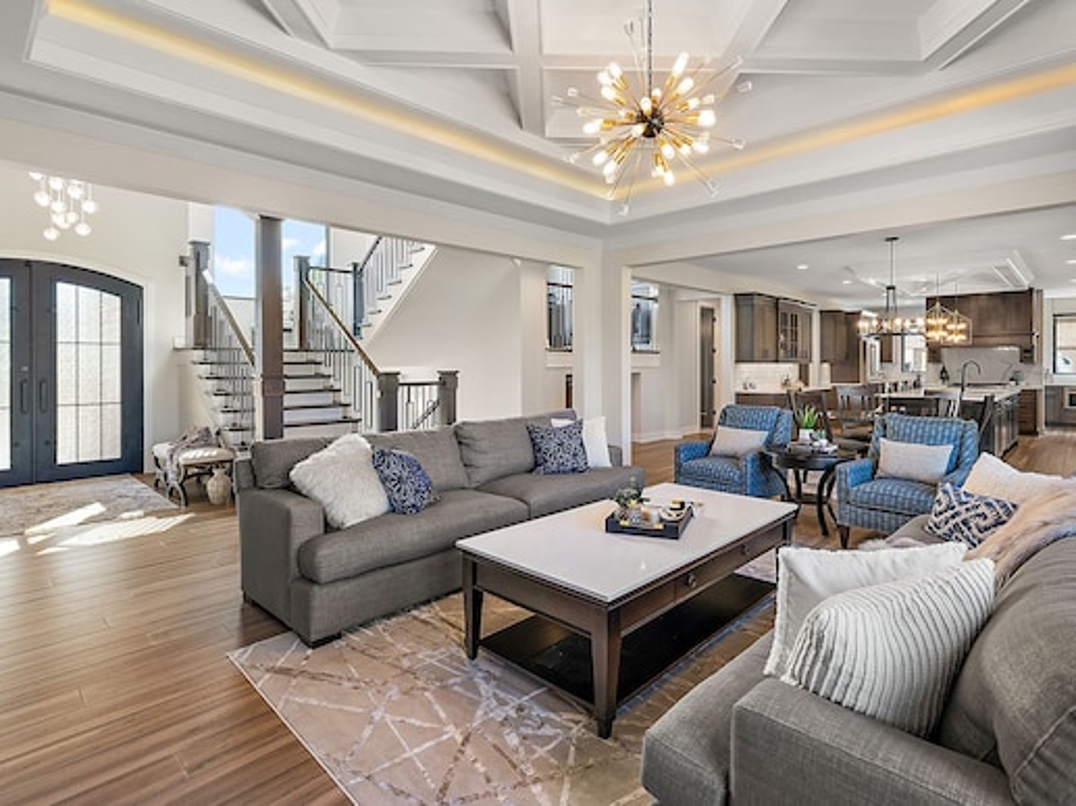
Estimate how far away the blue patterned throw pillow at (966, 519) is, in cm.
255.9
